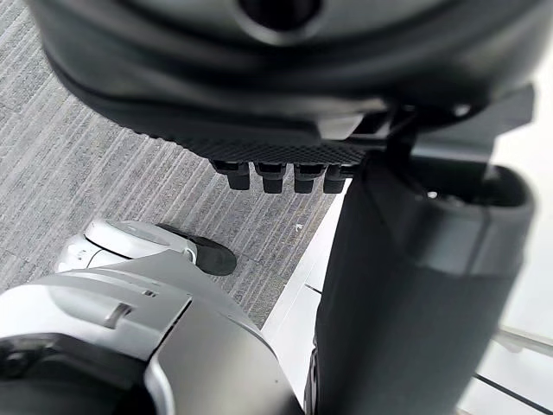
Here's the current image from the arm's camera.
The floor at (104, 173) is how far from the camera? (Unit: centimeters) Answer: 53.6 centimeters
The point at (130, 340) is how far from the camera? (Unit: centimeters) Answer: 7.0 centimeters
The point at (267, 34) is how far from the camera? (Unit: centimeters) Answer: 4.2 centimeters
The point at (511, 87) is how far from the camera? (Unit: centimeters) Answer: 4.5 centimeters
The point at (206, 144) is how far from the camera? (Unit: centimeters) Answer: 7.0 centimeters
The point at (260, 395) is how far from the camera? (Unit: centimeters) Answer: 7.3 centimeters
